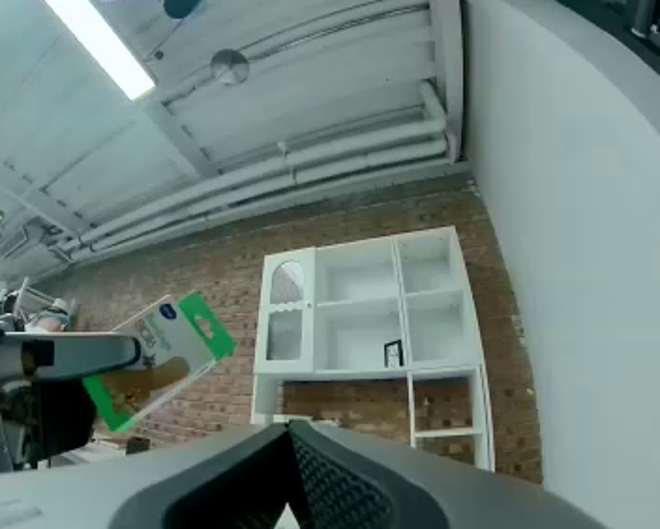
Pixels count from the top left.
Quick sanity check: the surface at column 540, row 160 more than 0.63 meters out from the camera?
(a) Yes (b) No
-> a
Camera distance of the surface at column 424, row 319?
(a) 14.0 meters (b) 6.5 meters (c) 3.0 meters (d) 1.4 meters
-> d
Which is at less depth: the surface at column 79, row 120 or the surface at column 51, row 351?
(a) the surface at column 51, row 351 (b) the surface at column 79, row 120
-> a
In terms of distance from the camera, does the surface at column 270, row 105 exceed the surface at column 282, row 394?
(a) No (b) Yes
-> b
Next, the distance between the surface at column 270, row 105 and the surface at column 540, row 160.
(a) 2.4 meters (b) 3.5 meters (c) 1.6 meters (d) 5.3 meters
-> c
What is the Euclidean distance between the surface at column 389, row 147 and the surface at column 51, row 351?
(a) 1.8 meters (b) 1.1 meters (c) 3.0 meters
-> a
